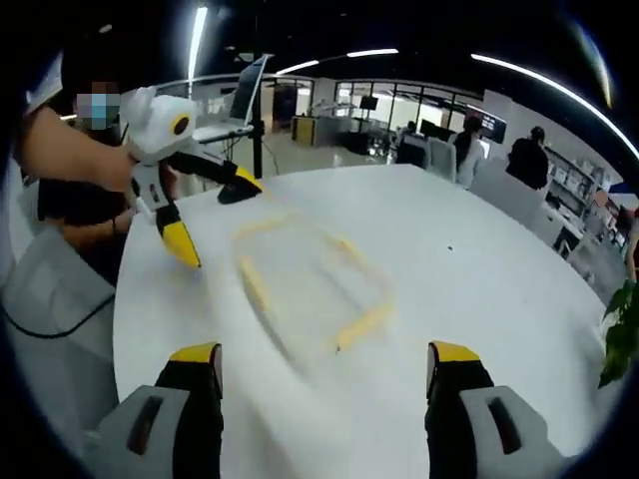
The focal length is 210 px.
Checking: how far is point (x=328, y=95) from my camera right now? Use a full sentence. -> Point (x=328, y=95) is at a depth of 477.5 cm.
i need the depth for point (x=241, y=80)
Use a full sentence. -> Relative to the camera, point (x=241, y=80) sits at a depth of 58.9 cm.
Give the depth of point (x=246, y=218) relative to the camera. Use a full sentence. -> The camera's distance to point (x=246, y=218) comes out to 40.7 cm.
